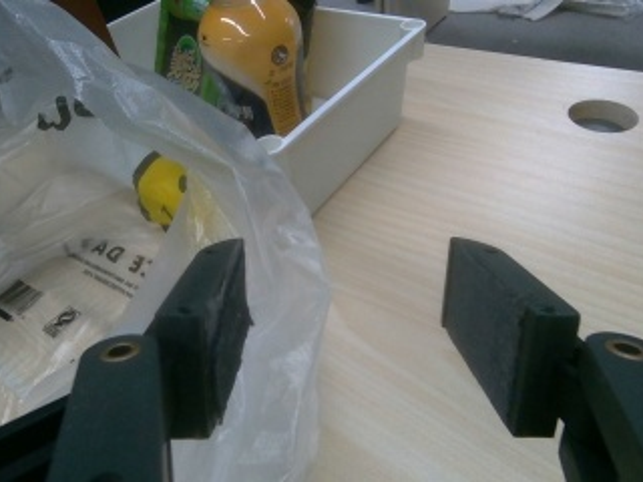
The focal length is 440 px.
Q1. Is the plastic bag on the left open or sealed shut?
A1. It's open.

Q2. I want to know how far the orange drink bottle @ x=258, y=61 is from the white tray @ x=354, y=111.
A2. 0.080 m.

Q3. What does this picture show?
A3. A robot gripper's two dark jaws are held over a light wooden table, with a see-through plastic bag on the left and a white bin holding bottles behind it.

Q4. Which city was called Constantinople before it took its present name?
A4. Istanbul, in Turkey, was formerly called Constantinople.

